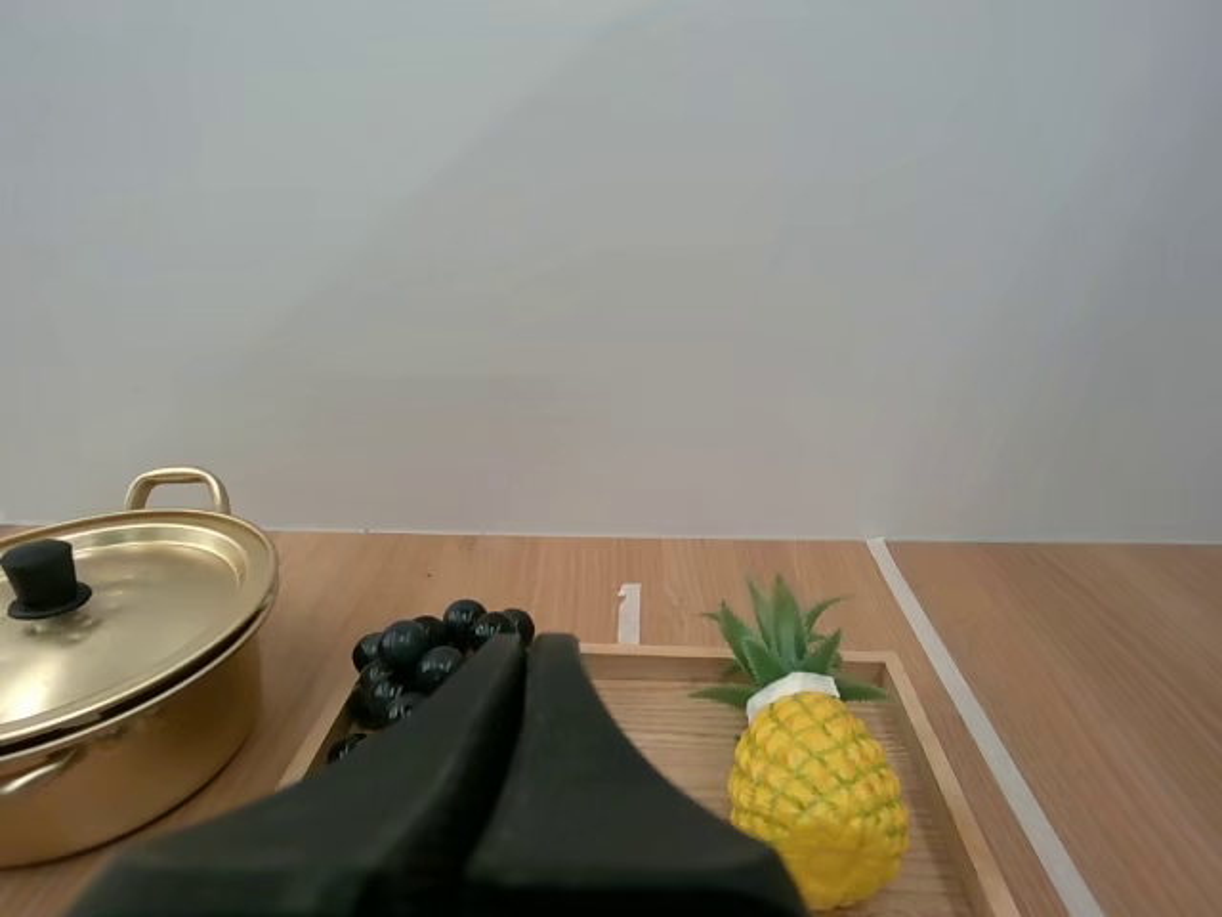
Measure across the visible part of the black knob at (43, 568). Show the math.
True span ~ 3.0 cm
Endpoints: (39, 542), (52, 615)
Span in the image = sqrt((52 - 39)**2 + (615 - 542)**2) = 74 px
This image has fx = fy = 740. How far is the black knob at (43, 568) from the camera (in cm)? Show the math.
Distance from the camera = focal length * true span / span in the image = 740 * 3.0 / 74 = 30.0 cm
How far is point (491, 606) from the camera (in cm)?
43.6
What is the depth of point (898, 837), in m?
0.23
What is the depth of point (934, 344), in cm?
44.9
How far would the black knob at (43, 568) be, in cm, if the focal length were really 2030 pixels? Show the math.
Distance from the camera = focal length * true span / span in the image = 2030 * 3.0 / 74 = 82.3 cm
